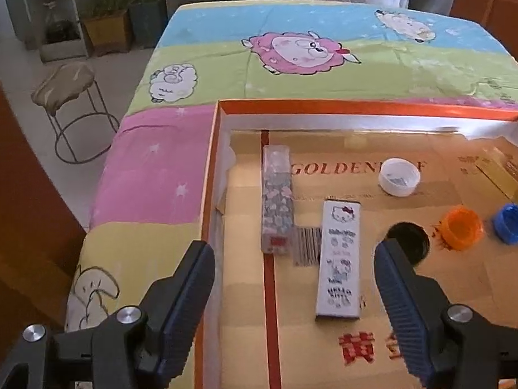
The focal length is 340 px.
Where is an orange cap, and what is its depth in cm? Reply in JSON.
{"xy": [463, 227], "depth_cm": 22.0}
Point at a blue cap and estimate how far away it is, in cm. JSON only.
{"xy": [512, 223], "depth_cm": 21.8}
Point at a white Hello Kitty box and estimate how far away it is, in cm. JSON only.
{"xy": [340, 259], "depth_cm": 19.4}
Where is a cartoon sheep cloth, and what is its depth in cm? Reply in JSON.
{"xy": [300, 53], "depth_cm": 38.9}
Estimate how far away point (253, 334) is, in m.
0.17
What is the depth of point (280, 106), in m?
0.27
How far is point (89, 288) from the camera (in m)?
0.17
